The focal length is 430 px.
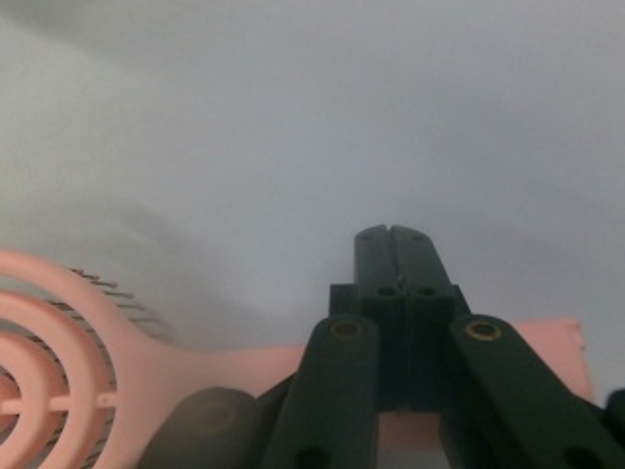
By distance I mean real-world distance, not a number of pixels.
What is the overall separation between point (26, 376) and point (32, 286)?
0.137 feet

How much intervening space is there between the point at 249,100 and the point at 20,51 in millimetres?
93

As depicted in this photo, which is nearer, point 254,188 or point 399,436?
point 399,436

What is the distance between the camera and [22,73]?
167 millimetres

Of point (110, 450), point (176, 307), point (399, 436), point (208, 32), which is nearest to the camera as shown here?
point (399, 436)

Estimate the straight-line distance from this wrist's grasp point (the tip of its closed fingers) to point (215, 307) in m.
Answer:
0.054

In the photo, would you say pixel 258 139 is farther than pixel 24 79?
No

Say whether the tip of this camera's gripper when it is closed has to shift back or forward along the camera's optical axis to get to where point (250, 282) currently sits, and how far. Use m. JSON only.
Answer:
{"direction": "forward", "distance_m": 0.021}

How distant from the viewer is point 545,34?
141 mm

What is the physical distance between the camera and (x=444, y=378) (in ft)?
0.238

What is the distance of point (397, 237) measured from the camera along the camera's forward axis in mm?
99

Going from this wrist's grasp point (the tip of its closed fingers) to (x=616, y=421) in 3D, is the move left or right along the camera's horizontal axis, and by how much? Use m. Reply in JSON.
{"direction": "right", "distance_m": 0.019}

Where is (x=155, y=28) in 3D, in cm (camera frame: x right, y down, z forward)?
(-5.9, -7.8, 16.5)

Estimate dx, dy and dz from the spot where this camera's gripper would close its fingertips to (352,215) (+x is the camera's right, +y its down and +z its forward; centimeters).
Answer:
(-0.6, -1.2, 2.2)

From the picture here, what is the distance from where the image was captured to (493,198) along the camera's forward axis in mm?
128

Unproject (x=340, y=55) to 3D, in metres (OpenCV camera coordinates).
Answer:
(0.010, -0.063, 0.150)

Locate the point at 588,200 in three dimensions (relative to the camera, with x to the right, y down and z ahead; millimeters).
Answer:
(85, -11, 123)

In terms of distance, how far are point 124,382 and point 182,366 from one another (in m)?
0.025

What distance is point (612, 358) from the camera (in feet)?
0.362

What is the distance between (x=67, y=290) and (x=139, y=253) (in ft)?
0.119

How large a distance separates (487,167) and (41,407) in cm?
13.5

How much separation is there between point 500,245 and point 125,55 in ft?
0.488

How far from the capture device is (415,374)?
7.5 centimetres

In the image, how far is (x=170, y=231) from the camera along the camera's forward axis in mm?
141

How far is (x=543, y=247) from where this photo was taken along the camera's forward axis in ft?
0.398

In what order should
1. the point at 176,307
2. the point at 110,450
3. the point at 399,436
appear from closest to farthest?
the point at 399,436, the point at 110,450, the point at 176,307

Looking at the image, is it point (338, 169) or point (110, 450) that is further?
point (338, 169)
